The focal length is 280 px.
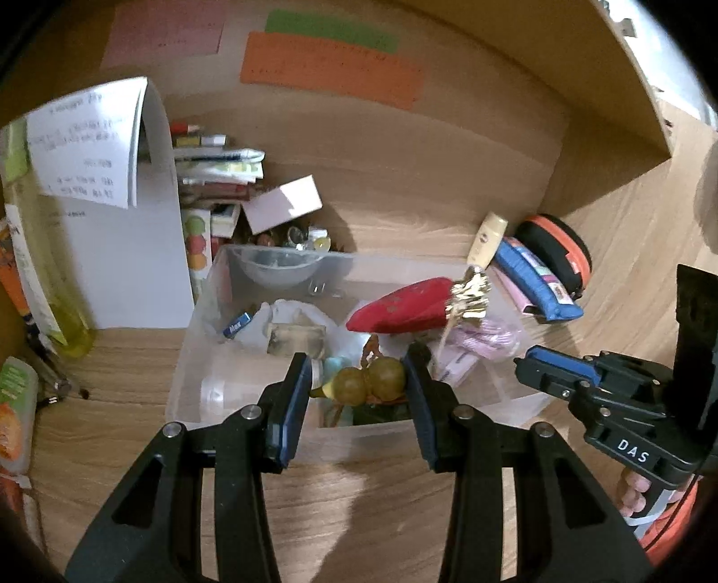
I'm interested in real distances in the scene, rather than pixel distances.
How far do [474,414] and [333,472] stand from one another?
133mm

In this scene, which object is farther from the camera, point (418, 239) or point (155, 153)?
point (418, 239)

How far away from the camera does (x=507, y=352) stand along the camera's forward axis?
0.597 feet

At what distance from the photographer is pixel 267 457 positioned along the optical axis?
2.49 inches

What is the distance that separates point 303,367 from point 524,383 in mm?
136

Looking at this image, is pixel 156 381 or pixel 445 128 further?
pixel 445 128

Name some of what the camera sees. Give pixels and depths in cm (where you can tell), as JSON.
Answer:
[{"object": "yellow bottle", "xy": [35, 268]}, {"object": "clear plastic bin", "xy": [200, 309]}, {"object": "red pouch", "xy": [401, 309], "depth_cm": 17.6}, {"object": "folded white paper stand", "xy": [130, 215], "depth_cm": 14.4}, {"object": "small yellow-green gourd charm", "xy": [372, 383], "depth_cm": 10.6}]

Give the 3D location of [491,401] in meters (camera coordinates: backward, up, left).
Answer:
(-0.228, -0.107, -0.127)

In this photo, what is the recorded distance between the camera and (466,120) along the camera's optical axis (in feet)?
0.98

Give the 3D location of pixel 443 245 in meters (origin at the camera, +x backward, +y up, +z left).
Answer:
(-0.428, 0.073, -0.136)

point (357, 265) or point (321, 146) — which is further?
point (321, 146)

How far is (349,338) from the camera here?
0.20 metres

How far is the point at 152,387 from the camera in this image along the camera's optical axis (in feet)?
0.54

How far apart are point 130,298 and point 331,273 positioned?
0.19 metres

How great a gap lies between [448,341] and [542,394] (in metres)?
0.08

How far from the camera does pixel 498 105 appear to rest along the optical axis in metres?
0.29

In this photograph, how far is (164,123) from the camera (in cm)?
10.6

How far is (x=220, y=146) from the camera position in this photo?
0.659ft
